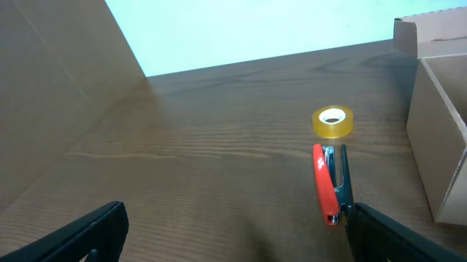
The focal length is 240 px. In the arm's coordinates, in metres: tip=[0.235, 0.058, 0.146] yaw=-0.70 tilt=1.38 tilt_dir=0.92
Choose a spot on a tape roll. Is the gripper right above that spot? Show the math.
Tape roll: at (333, 117)
Spot straight below the gripper: below the image
Gap right in the image ≈ 0.110 m
Gap up in the image ≈ 0.230 m
Image right, in the arm's axes = (cos(yaw), sin(yaw)) = (cos(-0.70), sin(-0.70)) = (0.765, -0.644)
Image up, in the arm's axes = (-sin(yaw), cos(yaw)) = (0.644, 0.765)
Move = gap right × image right + gap up × image up = 0.110 × (0.765, -0.644) + 0.230 × (0.644, 0.765) = (0.232, 0.105) m
Target = tip + move = (0.235, 0.058) + (0.232, 0.105) = (0.467, 0.163) m
Length of the move = √(0.232² + 0.105²) = 0.255 m
Lined up (within 0.02 m)? 0.255 ≥ 0.02, so no
